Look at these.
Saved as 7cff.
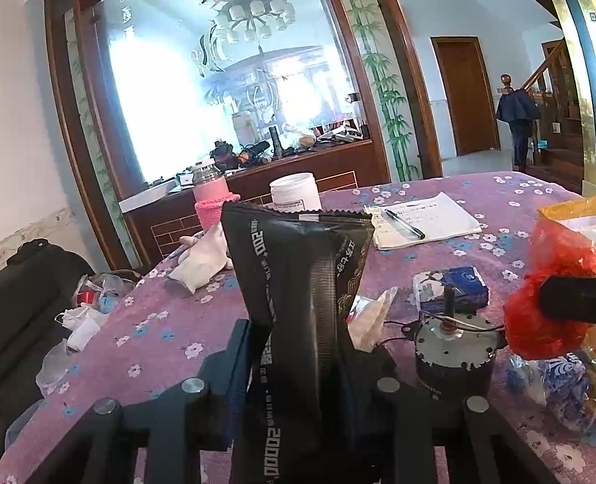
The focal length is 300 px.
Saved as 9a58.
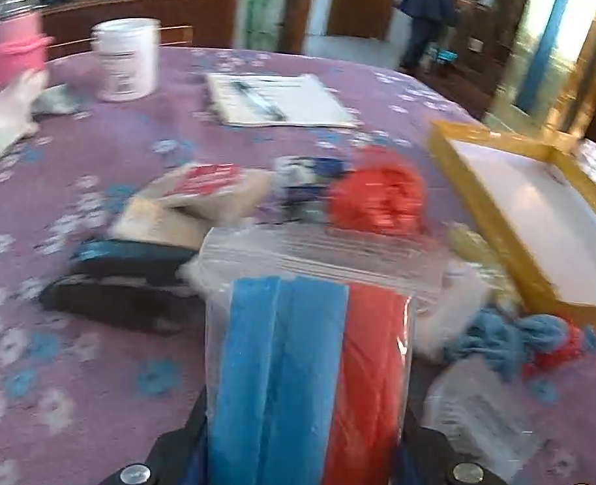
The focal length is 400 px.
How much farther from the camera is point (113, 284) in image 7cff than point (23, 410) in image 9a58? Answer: 2.7 feet
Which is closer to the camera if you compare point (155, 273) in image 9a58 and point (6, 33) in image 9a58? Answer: point (155, 273) in image 9a58
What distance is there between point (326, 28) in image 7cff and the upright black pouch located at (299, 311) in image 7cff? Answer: 5.0 feet
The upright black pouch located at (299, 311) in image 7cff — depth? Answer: 0.3 feet
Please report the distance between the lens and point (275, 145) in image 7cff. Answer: 4.3 feet
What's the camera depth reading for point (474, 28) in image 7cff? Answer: 11.1 feet
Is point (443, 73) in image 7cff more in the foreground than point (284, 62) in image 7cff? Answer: no
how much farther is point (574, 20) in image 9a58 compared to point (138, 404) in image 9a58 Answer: 4.3 feet
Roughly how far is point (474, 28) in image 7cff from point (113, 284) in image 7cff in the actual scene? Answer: 18.8 feet
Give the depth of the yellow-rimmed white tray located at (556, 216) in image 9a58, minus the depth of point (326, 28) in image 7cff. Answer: -2.5 feet
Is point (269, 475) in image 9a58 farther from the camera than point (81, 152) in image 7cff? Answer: no
